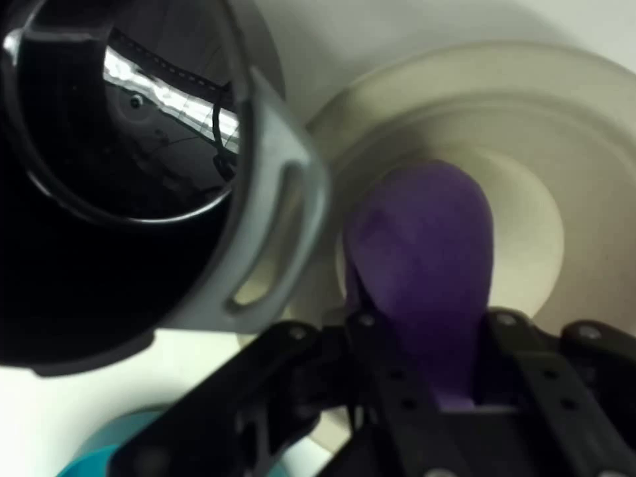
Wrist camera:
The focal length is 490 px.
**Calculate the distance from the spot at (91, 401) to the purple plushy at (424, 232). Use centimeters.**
17.7 cm.

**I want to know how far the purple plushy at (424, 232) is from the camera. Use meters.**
0.136 m.

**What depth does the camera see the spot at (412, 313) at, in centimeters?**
13.5 cm.

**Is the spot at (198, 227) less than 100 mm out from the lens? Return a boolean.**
False

